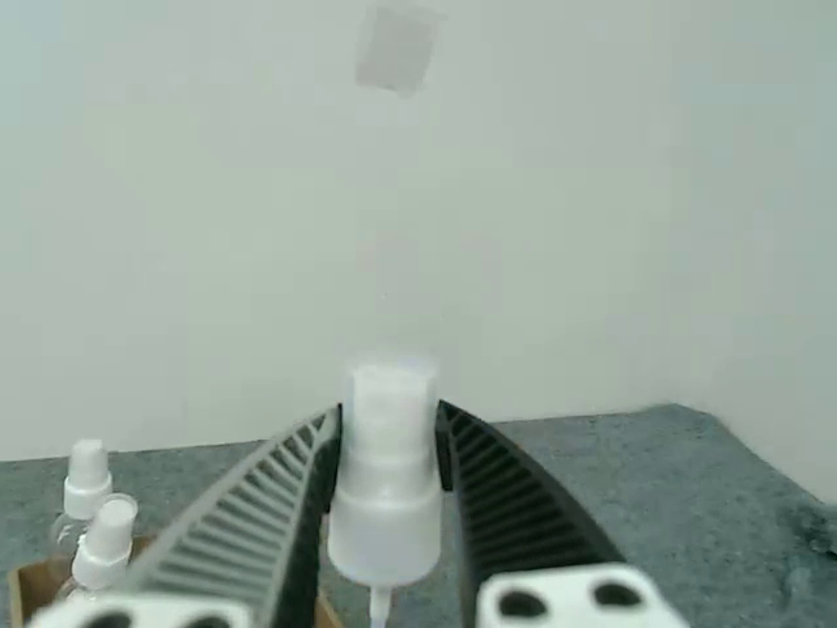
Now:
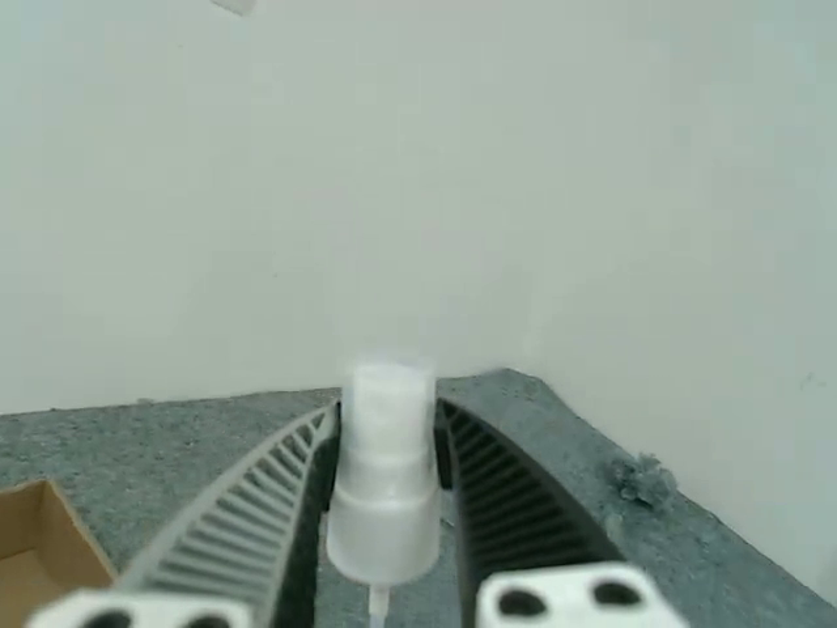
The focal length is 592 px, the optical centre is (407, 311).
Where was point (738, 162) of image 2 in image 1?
out of view
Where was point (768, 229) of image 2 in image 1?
out of view
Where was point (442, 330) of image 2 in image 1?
[602, 363]
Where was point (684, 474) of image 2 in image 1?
out of view
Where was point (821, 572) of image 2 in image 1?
out of view
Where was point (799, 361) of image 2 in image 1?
out of view
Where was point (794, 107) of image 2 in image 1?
out of view
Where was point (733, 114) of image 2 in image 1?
out of view
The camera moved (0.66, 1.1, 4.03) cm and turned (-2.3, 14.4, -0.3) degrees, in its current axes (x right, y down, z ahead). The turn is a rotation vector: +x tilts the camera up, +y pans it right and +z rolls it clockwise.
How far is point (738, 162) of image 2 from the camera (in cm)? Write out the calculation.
In image 1: out of view, so can't triangulate
Depth ~ 58.6 cm
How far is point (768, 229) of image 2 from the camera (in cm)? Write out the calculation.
In image 1: out of view, so can't triangulate
Depth ~ 56.9 cm
